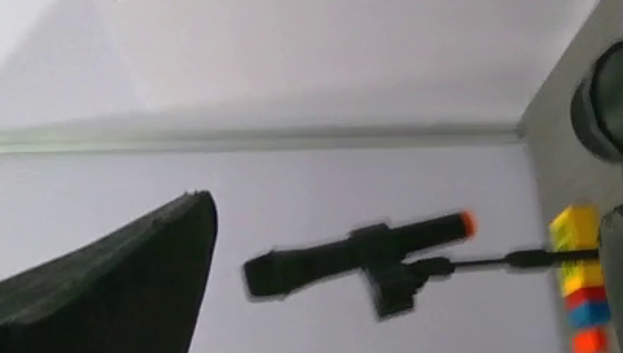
Give me the depth of point (x=405, y=228). Use millimeters. Roughly is fine.
Answer:
It's about 679 mm away.
how far away is point (x=36, y=160) from the camera in this shot
Use millimeters. Roughly is fine.
Answer:
1097 mm from the camera.
Find the depth of point (x=319, y=226). Use millimeters. Roughly is fine.
Answer:
I'd estimate 1075 mm.
Check whether point (x=401, y=202) lies at a greater depth than point (x=405, y=5).
Answer:
Yep.
Point (x=319, y=226) and point (x=36, y=160): distance in millimeters? Roughly is fine.
Answer:
That's roughly 443 mm.
Need depth of point (x=218, y=90) from the camera. Use millimeters. Roughly is fine.
Answer:
Roughly 980 mm from the viewpoint.
Estimate how far from the lens point (x=532, y=233) is. Use millimeters. Roughly is fine.
Answer:
Maybe 1075 mm.
How far from point (x=405, y=228) is point (x=218, y=90) in millimeters? Roughly is fine.
Answer:
approx 416 mm
